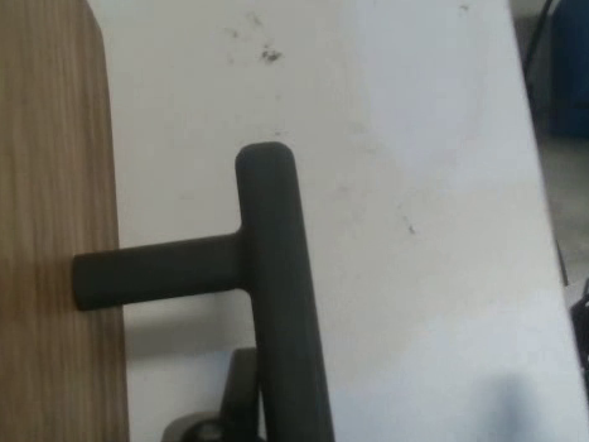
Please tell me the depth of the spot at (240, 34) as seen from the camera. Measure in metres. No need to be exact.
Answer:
about 0.28 m
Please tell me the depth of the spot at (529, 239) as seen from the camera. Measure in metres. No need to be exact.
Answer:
about 0.26 m
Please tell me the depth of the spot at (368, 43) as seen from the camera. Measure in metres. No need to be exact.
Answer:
about 0.28 m
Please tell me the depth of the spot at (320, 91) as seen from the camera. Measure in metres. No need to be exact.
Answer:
about 0.27 m
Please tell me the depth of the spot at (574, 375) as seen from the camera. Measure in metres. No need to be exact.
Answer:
about 0.24 m
